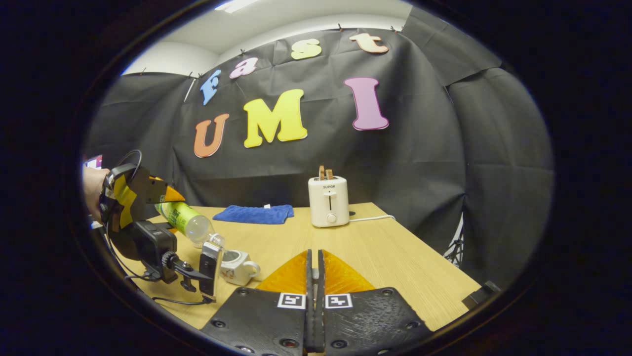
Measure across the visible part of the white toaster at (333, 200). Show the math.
True span ~ 12.0 cm
Edge pixels: (309, 202), (347, 200)
Apparent span = sqrt((347 - 309)**2 + (202 - 200)**2) = 38 px
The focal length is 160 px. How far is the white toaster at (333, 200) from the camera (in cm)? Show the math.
Depth = focal length * true span / apparent span = 160 * 12.0 / 38 = 50.5 cm
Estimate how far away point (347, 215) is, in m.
0.518
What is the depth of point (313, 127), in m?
0.705
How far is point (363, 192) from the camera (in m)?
0.751
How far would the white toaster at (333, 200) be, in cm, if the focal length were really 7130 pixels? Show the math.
Depth = focal length * true span / apparent span = 7130 * 12.0 / 38 = 2251.6 cm
